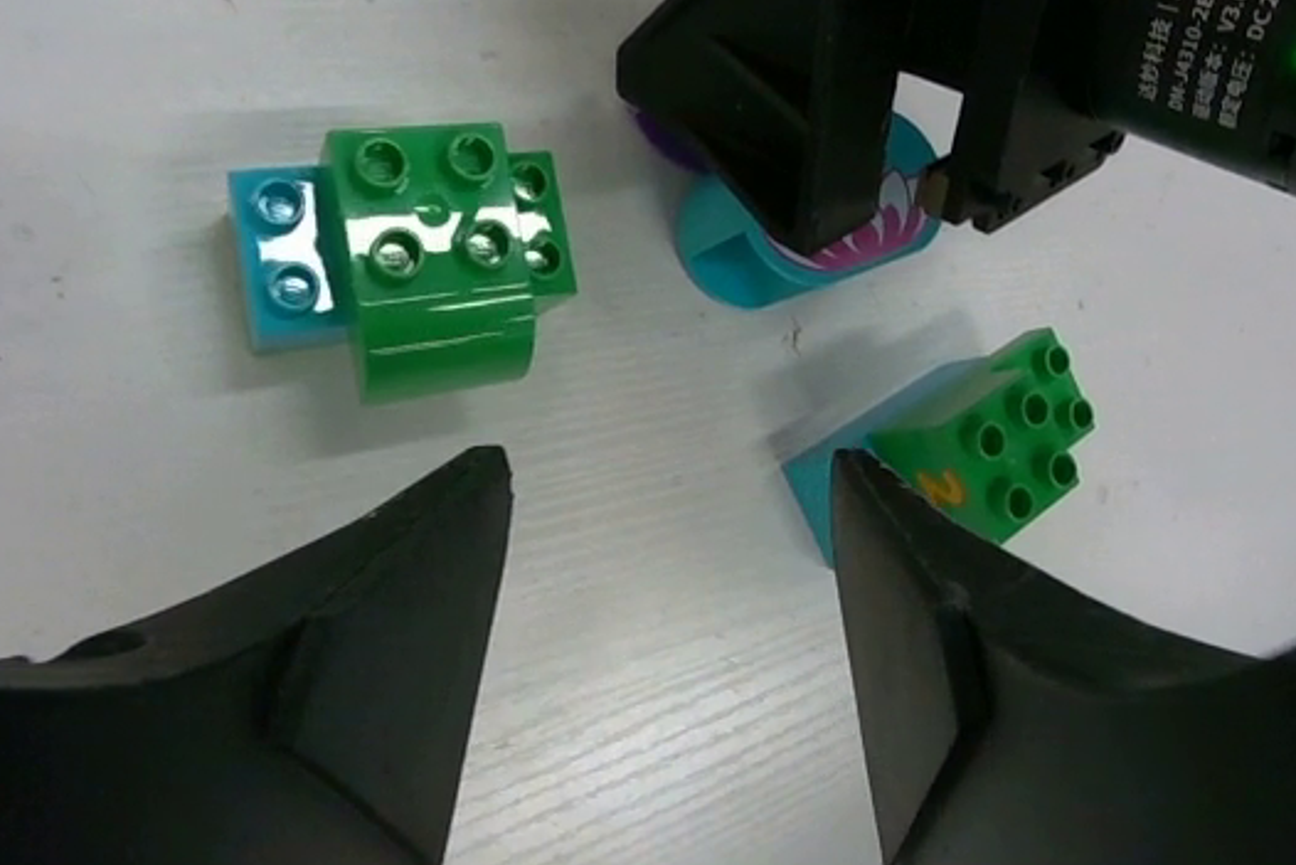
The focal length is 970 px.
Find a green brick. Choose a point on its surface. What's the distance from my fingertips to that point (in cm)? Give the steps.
Where the fingertips would meet: at (682, 468), depth: about 14.9 cm
Green brick: at (432, 277), depth: about 17.0 cm
Ahead = object depth - fingertip depth = 17.0 - 14.9 = 2.1 cm
Right of the fingertips: about -4.5 cm
Down from the fingertips: about -3.1 cm
Distance = sqrt(ahead^2 + right^2 + down^2) = sqrt(2.1^2 + (-4.5)^2 + (-3.1)^2) = 5.9 cm
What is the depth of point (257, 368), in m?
0.199
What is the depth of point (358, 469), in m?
0.205
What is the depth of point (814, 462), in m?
0.245
